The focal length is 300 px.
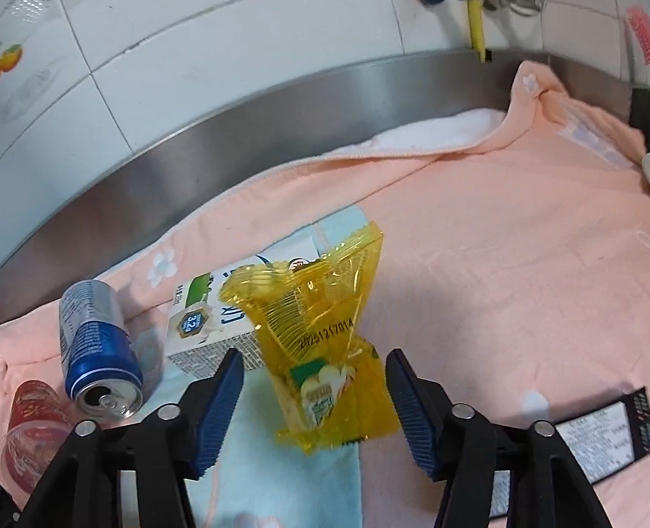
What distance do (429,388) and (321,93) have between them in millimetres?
285

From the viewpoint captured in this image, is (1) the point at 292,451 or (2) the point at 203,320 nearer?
(1) the point at 292,451

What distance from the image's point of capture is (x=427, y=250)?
8.63 inches

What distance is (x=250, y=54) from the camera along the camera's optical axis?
0.237 meters

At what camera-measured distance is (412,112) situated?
309mm

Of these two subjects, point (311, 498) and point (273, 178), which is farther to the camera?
point (273, 178)

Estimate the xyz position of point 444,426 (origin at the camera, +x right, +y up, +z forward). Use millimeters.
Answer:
(34, -45, 70)

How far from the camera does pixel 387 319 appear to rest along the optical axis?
0.616 ft

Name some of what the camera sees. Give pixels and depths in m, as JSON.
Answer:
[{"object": "yellow wrapper", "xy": [322, 347], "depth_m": 0.096}, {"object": "milk carton", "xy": [211, 323], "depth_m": 0.161}]

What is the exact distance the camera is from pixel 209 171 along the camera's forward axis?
0.277 m

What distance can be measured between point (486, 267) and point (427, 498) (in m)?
0.156

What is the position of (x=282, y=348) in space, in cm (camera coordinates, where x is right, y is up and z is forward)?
(-1.4, -2.7, 9.4)

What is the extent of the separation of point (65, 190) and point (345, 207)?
0.312 metres

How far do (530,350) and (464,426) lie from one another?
0.116m

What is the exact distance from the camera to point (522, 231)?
0.206m

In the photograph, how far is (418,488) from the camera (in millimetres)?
112

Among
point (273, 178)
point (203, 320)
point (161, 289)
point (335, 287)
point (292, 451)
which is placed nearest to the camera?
point (335, 287)

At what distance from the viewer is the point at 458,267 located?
7.92 inches
